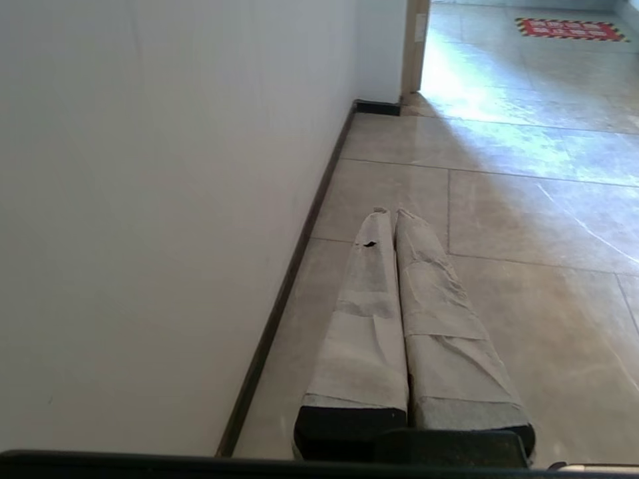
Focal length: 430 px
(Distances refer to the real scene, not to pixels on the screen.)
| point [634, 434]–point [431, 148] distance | 103 centimeters |
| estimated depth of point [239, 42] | 62 centimeters |
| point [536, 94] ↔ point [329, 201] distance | 117 centimeters |
